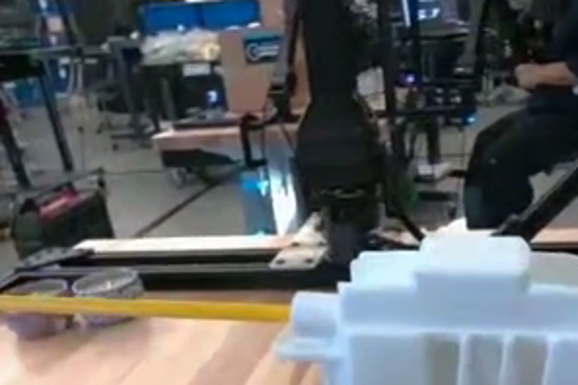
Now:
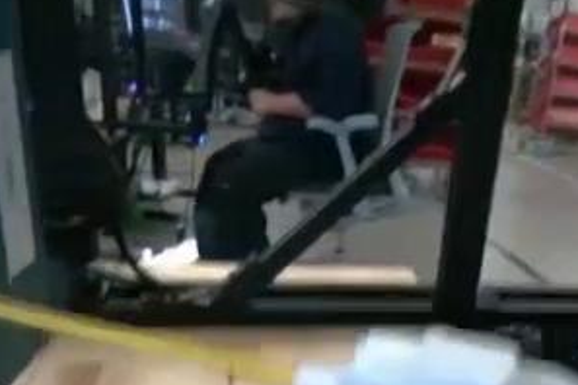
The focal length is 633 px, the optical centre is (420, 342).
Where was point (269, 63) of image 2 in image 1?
[534, 33]
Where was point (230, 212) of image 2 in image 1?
[496, 186]
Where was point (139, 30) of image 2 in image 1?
[415, 22]
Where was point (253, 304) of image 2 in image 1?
hidden
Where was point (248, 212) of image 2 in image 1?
[514, 186]
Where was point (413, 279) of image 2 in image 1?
out of view
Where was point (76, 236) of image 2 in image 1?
[361, 207]
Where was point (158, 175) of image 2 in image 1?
[432, 159]
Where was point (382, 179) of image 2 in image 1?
out of view
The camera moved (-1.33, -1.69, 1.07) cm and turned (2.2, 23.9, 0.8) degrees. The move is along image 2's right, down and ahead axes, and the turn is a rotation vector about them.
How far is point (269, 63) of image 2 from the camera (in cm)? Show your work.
Match in image 1: (534, 33)
Lens distortion: small
With the camera's turn undone = (534, 33) rotated by (-2.2, -23.9, -0.8) degrees = (262, 59)
Parallax in x = 262 − 269 = -7 px, too small to triangulate
Depth ≈ 250.1 cm
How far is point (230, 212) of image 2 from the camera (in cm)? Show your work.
Match in image 1: (496, 186)
Lens distortion: small
With the camera's turn undone = (496, 186) rotated by (-2.2, -23.9, -0.8) degrees = (224, 207)
Parallax in x = 224 − 230 = -6 px, too small to triangulate
Depth ≈ 246.3 cm
